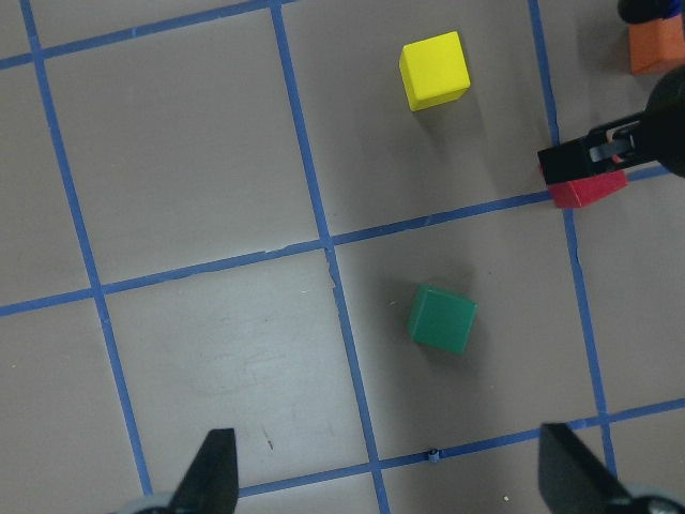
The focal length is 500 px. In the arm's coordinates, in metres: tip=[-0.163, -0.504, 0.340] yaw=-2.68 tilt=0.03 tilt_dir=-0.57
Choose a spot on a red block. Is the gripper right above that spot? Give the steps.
Red block: at (583, 192)
Spot straight below the gripper: (363, 288)
Gap right in the picture ≈ 0.197 m
Gap up in the picture ≈ 0.092 m
Picture right, in the arm's axes = (cos(yaw), sin(yaw)) = (cos(-2.68), sin(-2.68)) = (-0.895, -0.445)
Picture up, in the arm's axes = (-sin(yaw), cos(yaw)) = (0.445, -0.895)
Move = gap right · picture right + gap up · picture up = 0.197 · (-0.895, -0.445) + 0.092 · (0.445, -0.895) = (-0.135, -0.170) m
Target = tip + move = (-0.163, -0.504) + (-0.135, -0.170) = (-0.298, -0.674) m
Distance to move = √((-0.135)² + (-0.170)²) = 0.217 m
Lined up (within 0.02 m)? 0.217 ≥ 0.02, so no
